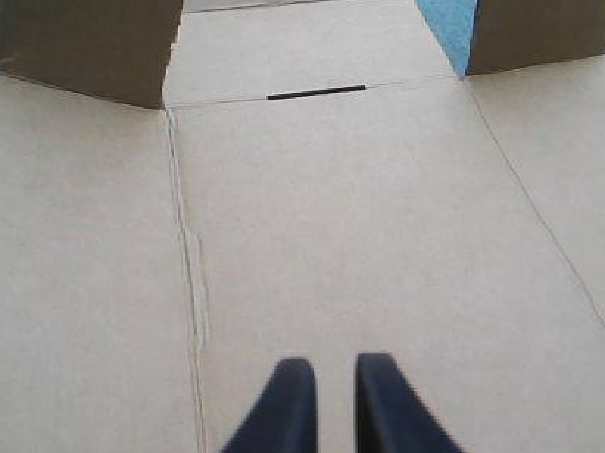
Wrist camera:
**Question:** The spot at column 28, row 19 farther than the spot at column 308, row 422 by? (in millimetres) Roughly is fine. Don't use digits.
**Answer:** Three hundred eighteen millimetres.

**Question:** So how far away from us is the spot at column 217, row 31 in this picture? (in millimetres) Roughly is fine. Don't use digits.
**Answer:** Four hundred eighty-nine millimetres.

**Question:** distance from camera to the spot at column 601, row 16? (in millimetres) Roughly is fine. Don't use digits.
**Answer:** Four hundred fifty-two millimetres.

